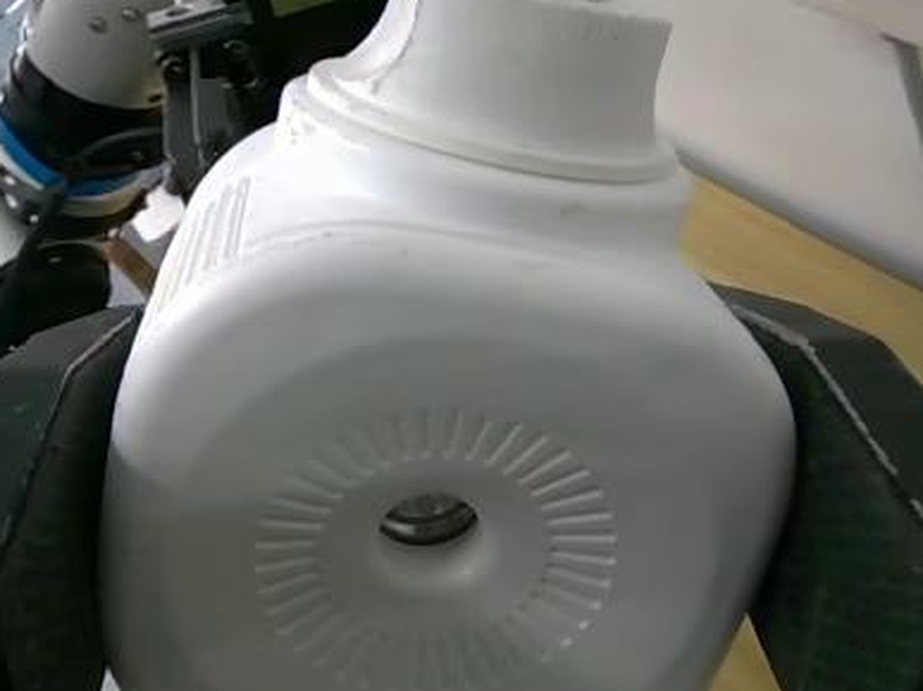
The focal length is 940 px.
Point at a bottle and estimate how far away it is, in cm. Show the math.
Location: (444, 494)
Opposite edges: (147, 319), (789, 474)
Size in the image = √((789 - 147)² + (474 - 319)²) = 660 px
True size ≈ 5.4 cm
Depth = focal length · true size / size in the image = 940 · 5.4 / 660 = 7.7 cm
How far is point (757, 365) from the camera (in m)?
0.074
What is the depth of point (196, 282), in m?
0.073
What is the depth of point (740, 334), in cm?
7.4
